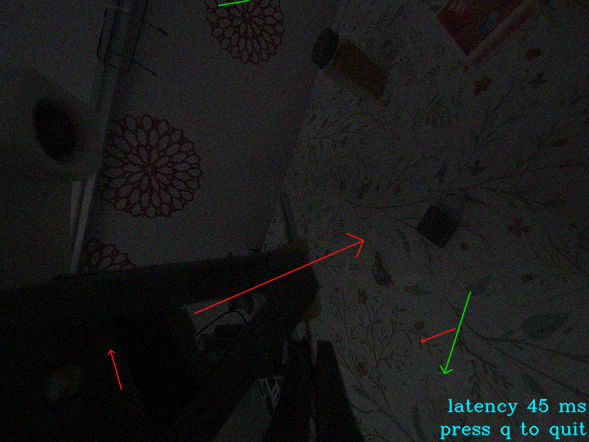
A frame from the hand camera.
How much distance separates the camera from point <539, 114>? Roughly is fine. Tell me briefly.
Roughly 7 inches.
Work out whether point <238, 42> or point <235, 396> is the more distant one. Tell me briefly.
Point <238, 42> is deeper.
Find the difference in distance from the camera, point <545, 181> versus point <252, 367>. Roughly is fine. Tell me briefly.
I'd say 4 inches.
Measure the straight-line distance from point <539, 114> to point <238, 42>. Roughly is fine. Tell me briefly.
Straight line: 22 inches.
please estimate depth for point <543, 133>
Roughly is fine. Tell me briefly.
7 inches, roughly.
